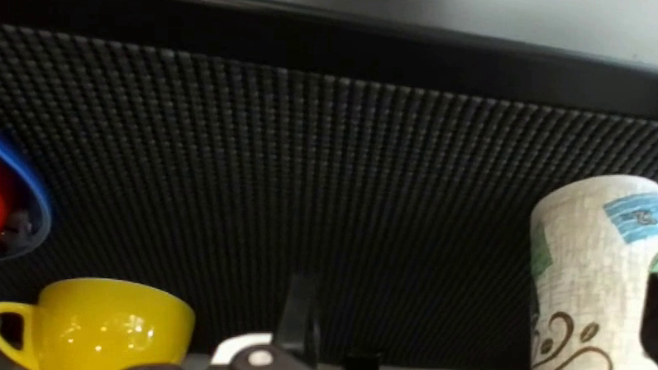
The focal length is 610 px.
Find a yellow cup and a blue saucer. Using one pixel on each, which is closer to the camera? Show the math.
Yellow cup: at (107, 325), depth ≈ 34.3 cm
Blue saucer: at (26, 230), depth ≈ 26.1 cm
Compare the depths: 26.1 < 34.3
Closer to the camera: blue saucer
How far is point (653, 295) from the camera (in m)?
0.155
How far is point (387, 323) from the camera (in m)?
0.399
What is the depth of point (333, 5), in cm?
18.9
